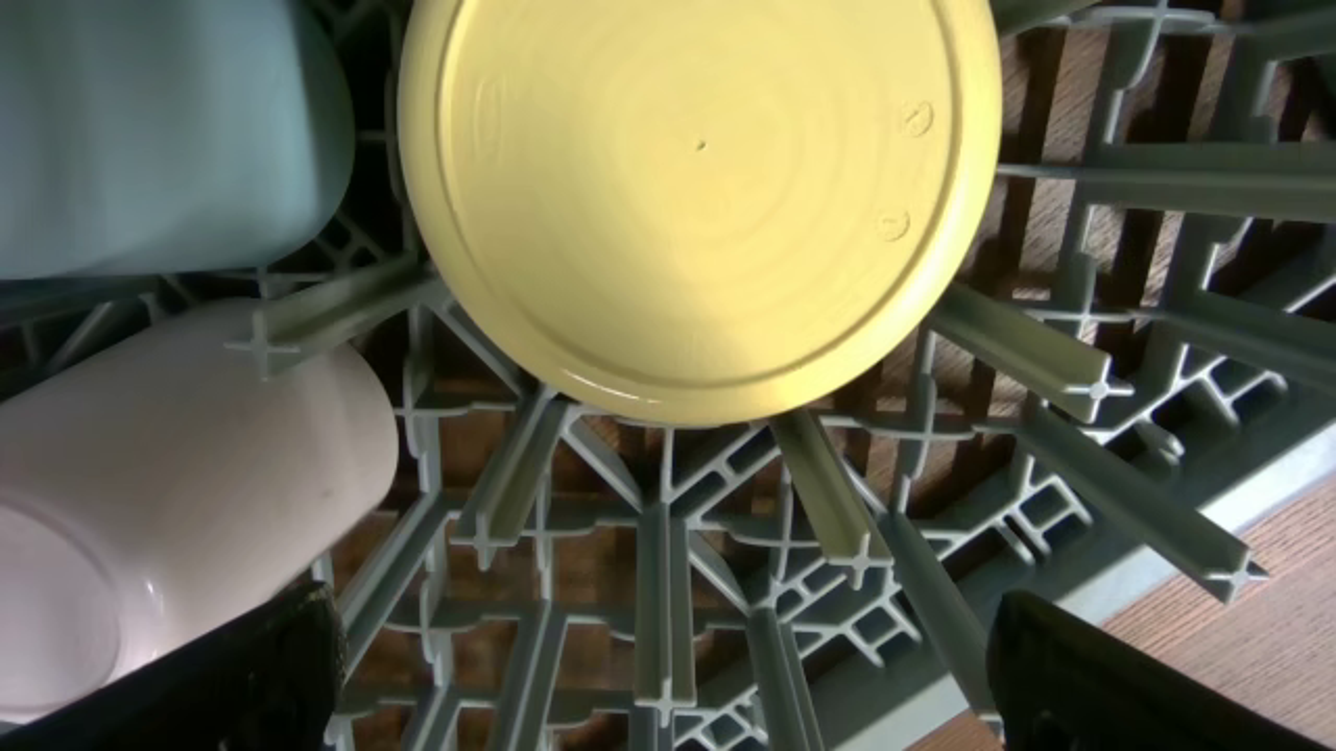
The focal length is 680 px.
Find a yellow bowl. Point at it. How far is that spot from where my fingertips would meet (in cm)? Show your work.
Where the fingertips would meet: at (660, 621), depth ≈ 9.5 cm
Yellow bowl: at (698, 165), depth ≈ 10.9 cm
Forward = object depth - fingertip depth = 10.9 - 9.5 = 1.4 cm
Right of the fingertips ≈ 0.6 cm
Down from the fingertips ≈ -6.8 cm
Straight-line distance = √(forward² + right² + down²) = √(1.4² + 0.6² + (-6.8)²) = 7.0 cm
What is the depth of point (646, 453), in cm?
21.6
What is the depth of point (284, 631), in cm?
8.1
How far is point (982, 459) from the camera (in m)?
0.224
